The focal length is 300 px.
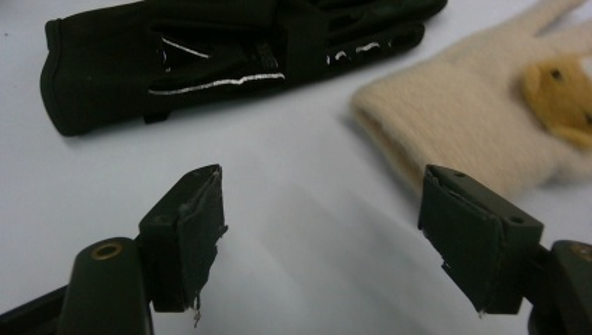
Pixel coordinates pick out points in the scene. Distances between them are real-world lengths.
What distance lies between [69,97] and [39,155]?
34mm

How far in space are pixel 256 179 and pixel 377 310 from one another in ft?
0.238

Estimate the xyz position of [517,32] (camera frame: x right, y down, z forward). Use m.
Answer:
(0.117, -0.071, 0.158)

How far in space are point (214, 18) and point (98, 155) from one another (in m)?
0.091

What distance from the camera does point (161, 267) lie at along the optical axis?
66mm

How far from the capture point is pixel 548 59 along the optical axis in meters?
0.141

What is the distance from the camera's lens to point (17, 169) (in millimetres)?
145

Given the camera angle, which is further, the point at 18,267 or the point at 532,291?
the point at 18,267

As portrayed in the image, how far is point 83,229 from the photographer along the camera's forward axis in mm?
130

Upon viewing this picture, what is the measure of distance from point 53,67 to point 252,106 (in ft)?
0.317

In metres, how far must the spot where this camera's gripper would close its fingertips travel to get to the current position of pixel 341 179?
0.027

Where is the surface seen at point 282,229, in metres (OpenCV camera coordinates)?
(-0.005, 0.026, 0.126)

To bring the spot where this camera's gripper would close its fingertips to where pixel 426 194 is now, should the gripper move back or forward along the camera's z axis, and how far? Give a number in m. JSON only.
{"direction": "back", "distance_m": 0.022}

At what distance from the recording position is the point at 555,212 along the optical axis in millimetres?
125

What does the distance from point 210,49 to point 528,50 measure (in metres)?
0.161

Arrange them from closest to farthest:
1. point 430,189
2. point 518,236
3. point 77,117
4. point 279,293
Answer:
1. point 518,236
2. point 430,189
3. point 279,293
4. point 77,117

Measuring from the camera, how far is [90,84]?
142mm

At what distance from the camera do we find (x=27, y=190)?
5.50 inches

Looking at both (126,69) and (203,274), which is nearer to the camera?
(203,274)

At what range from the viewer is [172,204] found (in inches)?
2.82

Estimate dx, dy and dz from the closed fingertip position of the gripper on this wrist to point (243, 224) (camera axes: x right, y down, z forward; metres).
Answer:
(-0.031, 0.015, 0.016)

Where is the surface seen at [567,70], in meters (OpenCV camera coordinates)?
(0.112, -0.040, 0.124)

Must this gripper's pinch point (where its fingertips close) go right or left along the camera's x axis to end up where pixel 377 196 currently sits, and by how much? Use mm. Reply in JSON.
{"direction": "right", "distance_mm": 27}

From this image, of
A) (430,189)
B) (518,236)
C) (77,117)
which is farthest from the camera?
(77,117)

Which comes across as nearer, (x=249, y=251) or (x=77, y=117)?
(x=249, y=251)

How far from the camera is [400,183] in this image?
0.439ft

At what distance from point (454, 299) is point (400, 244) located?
0.026m
